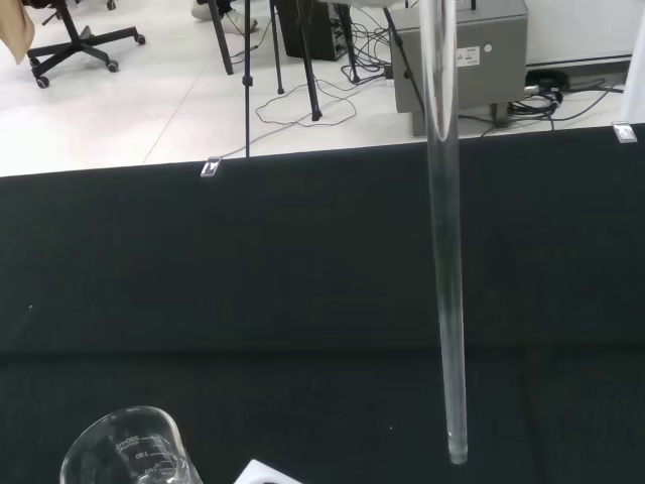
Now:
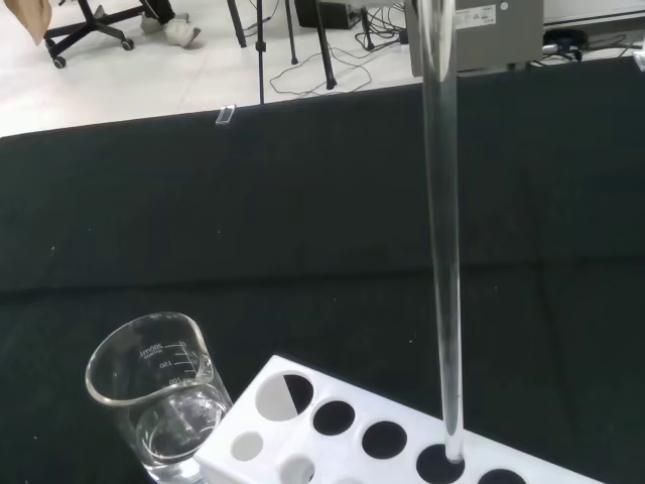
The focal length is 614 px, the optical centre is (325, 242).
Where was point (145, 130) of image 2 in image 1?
[129, 179]
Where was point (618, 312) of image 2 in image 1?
[598, 404]
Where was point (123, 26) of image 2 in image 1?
[109, 48]
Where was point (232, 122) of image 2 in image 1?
[217, 175]
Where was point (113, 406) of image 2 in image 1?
out of view
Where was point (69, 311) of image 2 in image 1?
[43, 377]
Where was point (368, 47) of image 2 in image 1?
[354, 80]
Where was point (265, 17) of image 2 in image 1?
[252, 46]
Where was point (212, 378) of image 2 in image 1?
[188, 481]
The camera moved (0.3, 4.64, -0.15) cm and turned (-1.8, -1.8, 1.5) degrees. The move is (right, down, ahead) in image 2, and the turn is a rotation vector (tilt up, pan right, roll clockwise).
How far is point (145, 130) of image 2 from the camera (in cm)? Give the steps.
Same point in image 1: (129, 179)
Lens distortion: small
Without the rotation = (129, 179) rotated by (1.8, 1.8, -1.5) degrees = (148, 165)
Shift in y = 165 − 130 = 35 px
Pixels from centre = 165 − 242 = -77 px
Depth = (focal length × move down − pixels from centre × move ahead) ÷ shift = (614 × 4.64 − (-77) × (-0.15)) ÷ 35 = (2848.96 − 11.55) ÷ 35 = 2837.41 ÷ 35 = 81.1 cm
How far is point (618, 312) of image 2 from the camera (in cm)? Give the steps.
Same point in image 1: (598, 404)
Lens distortion: small
Without the rotation = (598, 404) rotated by (1.8, 1.8, -1.5) degrees = (623, 378)
Shift in y = 378 − 312 = 66 px
Pixels from centre = 378 − 242 = 136 px
Depth = (focal length × move down − pixels from centre × move ahead) ÷ shift = (614 × 4.64 − 136 × (-0.15)) ÷ 66 = (2848.96 − (-20.4)) ÷ 66 = 2869.36 ÷ 66 = 43.5 cm
